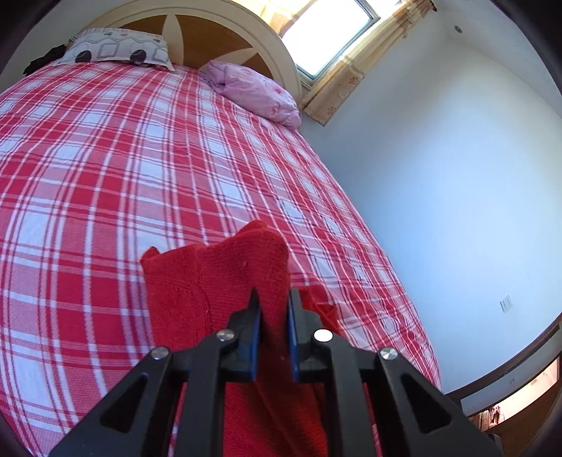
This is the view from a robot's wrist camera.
please estimate depth for the spot at pixel <399, 165>
[meters] Roughly is fine. Format: JSON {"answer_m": 1.5}
Distance of the spot at pixel <399, 165> relative to the spot at pixel <391, 323> (meters)? Roughly is fine. Format: JSON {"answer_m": 1.5}
Not the pixel distance, the real one: how far is the spot at pixel <400, 113> from the spot at pixel <273, 220> (meters)? Roughly is fine. Format: JSON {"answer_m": 1.9}
Does the spot at pixel <273, 220> or the spot at pixel <357, 266> sit farther from the camera? Format: JSON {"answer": "spot at pixel <357, 266>"}
Looking at this photo, what's the depth of the spot at pixel <391, 323> (meters)? Roughly is fine. Format: JSON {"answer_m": 0.5}
Please report the distance between the lens and the spot at pixel <407, 205>. [meters] Roughly is fine. Format: JSON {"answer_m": 1.4}
how far the spot at pixel <407, 205> from the spot at pixel <382, 147>
[meters] Roughly is fine. Format: JSON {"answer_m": 0.6}
